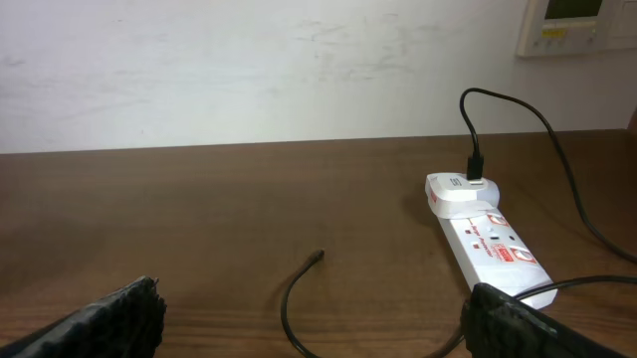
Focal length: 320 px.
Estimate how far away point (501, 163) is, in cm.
51.1
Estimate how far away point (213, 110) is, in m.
0.603
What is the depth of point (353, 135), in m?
0.623
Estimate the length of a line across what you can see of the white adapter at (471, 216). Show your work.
Real span ~ 14.5 cm
Edge pixels: (446, 173), (516, 293)
Span in the image = sqrt((516 - 446)**2 + (293 - 173)**2) = 139 px
